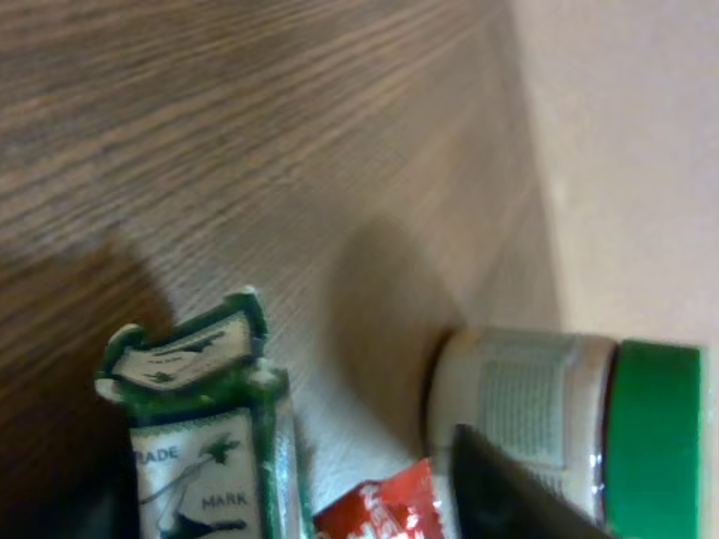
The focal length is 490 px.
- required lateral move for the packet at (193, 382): left
